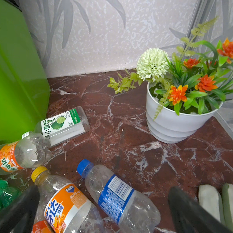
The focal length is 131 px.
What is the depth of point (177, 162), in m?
0.281
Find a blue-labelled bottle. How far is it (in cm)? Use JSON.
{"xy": [114, 193], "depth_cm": 20.6}
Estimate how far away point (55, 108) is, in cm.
42.2
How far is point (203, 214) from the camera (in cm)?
6.5
